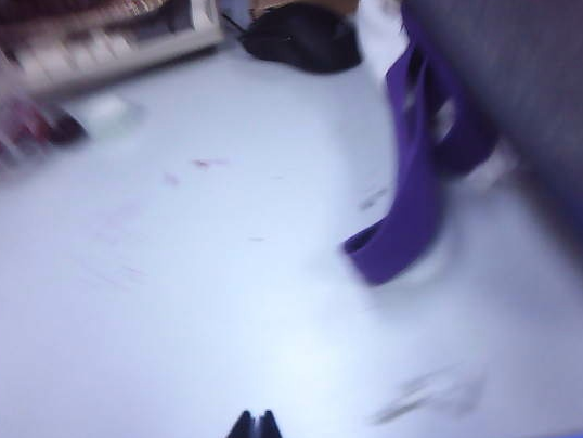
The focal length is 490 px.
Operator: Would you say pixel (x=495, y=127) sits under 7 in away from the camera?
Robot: no
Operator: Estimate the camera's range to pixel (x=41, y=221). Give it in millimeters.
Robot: 367
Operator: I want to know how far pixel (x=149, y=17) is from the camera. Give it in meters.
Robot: 0.477
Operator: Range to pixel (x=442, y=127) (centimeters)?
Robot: 27.2
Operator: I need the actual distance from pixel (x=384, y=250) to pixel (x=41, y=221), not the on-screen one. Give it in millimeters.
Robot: 265
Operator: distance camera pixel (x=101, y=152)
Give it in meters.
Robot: 0.417
